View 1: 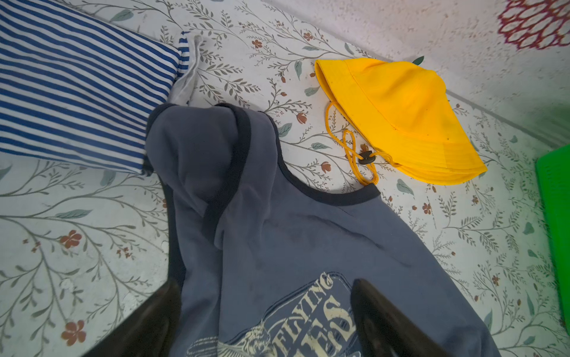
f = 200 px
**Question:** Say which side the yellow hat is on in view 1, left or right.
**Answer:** right

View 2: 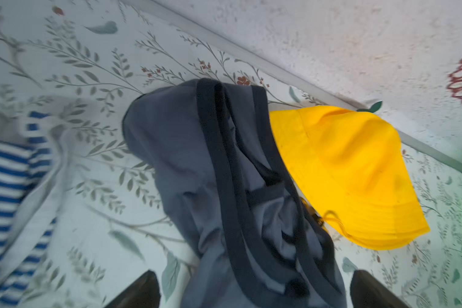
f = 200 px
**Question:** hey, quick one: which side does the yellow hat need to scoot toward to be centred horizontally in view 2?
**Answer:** left

